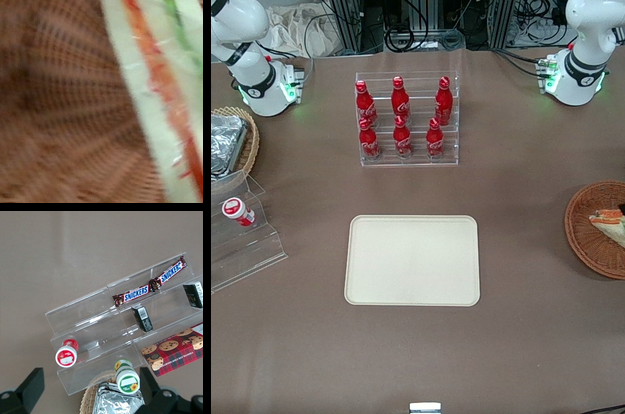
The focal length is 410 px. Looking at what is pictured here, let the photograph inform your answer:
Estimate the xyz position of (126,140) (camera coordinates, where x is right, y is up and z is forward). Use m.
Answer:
(0.017, -0.026, 0.278)

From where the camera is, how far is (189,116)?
0.18m

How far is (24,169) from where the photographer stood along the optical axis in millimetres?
271

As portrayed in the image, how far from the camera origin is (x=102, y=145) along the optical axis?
0.922 feet

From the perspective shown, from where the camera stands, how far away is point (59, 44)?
0.871ft

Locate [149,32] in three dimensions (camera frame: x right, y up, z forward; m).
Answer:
(0.023, 0.033, 0.195)

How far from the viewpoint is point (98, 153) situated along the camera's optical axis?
0.28 m

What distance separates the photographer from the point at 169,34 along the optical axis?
19.3 centimetres

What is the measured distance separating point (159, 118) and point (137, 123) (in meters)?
0.09

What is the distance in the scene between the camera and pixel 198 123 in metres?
0.18

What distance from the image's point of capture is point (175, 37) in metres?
0.19

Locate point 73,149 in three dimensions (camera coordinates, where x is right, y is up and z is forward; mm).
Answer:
(-17, -32, 282)

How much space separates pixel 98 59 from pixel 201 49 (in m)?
0.09

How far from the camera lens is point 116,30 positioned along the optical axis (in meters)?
0.20
